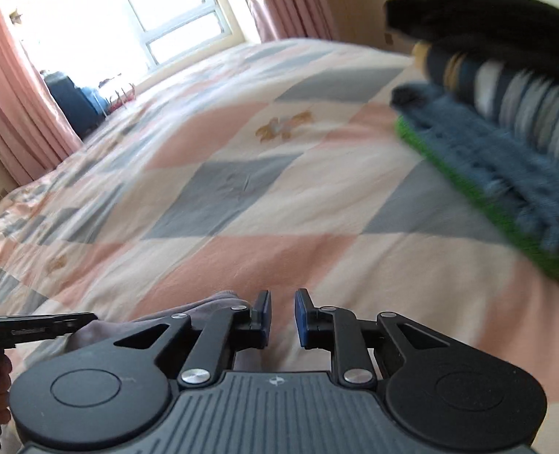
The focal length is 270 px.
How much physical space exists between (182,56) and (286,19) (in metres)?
1.130

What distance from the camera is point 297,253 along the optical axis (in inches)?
8.51

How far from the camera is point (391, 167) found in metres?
0.243

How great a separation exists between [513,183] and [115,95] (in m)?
2.443

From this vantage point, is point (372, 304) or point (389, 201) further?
point (389, 201)

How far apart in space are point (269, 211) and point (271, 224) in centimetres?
1.8

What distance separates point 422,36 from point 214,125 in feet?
1.026

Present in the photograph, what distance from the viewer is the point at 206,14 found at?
5.840 feet

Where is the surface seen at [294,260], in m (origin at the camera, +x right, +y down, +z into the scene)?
(0.011, 0.025, 0.213)

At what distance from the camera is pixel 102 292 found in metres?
0.276

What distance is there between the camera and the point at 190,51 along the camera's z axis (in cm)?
193.7

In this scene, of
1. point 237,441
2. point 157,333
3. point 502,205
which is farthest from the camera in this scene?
point 502,205

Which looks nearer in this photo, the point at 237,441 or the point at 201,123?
the point at 237,441

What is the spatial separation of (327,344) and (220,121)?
1.251 ft

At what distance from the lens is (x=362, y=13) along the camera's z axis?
1409 millimetres

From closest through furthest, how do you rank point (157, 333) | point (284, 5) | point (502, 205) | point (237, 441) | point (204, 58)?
point (237, 441)
point (157, 333)
point (502, 205)
point (284, 5)
point (204, 58)

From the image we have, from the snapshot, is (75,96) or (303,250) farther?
(75,96)

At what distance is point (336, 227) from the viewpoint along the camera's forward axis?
0.219 m

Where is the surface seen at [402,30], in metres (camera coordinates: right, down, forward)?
(0.113, -0.182, 0.189)

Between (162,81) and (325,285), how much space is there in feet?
7.568

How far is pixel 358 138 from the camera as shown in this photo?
0.963ft

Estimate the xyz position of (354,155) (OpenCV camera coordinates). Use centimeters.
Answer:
(7.8, -7.5, 27.3)

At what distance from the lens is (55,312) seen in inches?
11.77
